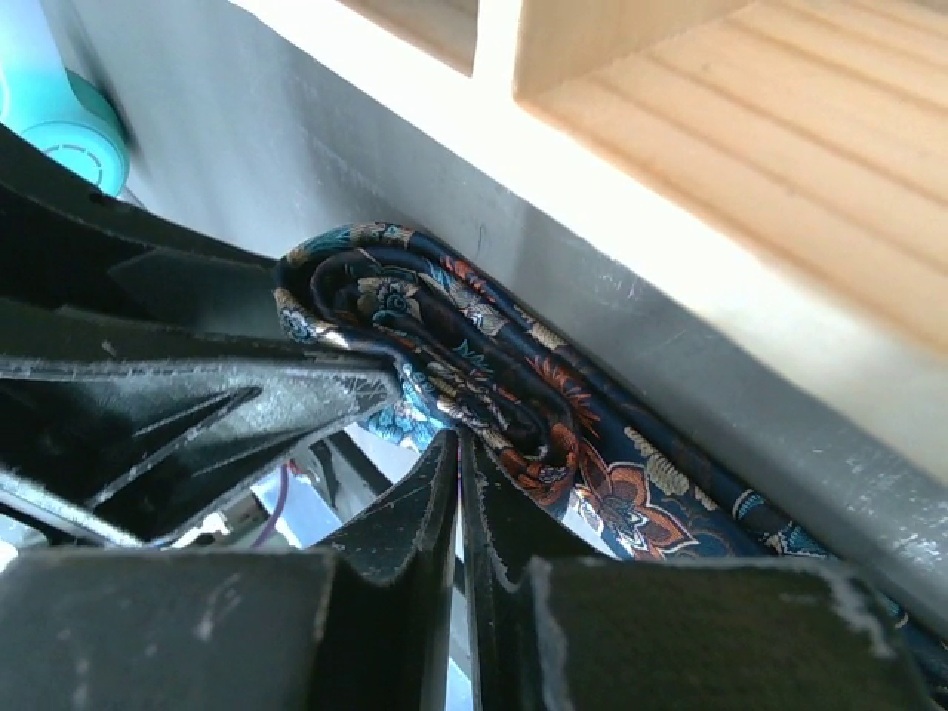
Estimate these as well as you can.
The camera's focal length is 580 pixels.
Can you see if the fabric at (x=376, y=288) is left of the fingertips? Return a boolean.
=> True
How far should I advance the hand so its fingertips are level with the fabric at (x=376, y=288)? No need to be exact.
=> 0.03 meters.
